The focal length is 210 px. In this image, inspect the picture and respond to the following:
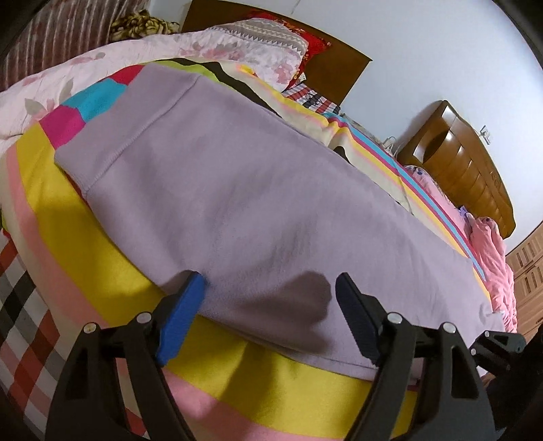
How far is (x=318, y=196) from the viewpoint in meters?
0.150

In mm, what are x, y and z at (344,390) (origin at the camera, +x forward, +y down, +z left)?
(98, 108, -48)

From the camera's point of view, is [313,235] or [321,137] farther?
[321,137]

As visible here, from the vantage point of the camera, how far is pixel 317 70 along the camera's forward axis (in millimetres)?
1144

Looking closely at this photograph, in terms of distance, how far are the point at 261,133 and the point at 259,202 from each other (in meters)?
0.061

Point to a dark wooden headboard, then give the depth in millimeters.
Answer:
[343,68], 1080 millimeters

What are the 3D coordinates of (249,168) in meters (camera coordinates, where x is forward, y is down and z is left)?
(0.140, -0.038, 0.014)

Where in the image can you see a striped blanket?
(85,237)

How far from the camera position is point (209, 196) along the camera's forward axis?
0.124m

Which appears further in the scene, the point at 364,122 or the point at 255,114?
the point at 364,122

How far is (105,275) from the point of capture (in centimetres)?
9.2

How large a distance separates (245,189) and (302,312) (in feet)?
0.275

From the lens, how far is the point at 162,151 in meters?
0.121

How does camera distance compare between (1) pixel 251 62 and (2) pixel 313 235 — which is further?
(1) pixel 251 62

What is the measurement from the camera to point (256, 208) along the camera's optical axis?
0.131 metres

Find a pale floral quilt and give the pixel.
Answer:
(112, 64)

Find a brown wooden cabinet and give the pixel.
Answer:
(529, 281)

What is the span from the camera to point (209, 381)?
0.290 ft

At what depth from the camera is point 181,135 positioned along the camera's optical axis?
12.9cm

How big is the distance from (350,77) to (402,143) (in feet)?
2.112

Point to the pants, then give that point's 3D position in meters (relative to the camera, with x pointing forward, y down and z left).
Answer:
[257, 189], at (0.136, -0.022, 0.008)

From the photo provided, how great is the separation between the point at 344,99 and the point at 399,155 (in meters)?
0.602
